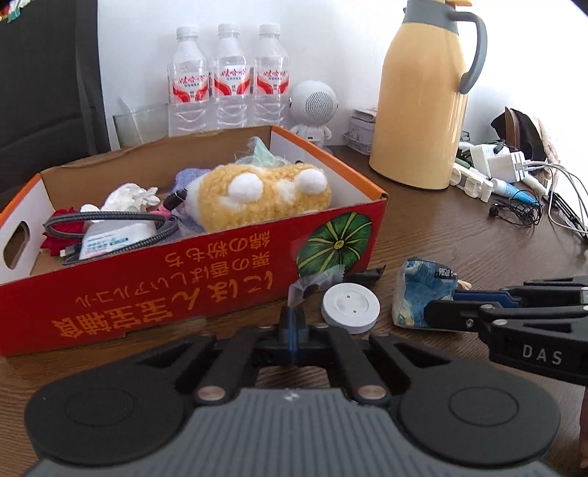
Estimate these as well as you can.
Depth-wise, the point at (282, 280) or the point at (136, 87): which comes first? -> The point at (282, 280)
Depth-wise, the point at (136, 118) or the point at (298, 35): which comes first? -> The point at (136, 118)
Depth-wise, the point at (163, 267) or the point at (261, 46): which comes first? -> The point at (163, 267)
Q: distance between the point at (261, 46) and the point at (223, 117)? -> 129 mm
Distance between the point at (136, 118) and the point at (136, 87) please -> 65 mm
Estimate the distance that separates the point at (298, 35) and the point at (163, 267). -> 446 mm
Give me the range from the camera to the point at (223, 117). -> 367 mm
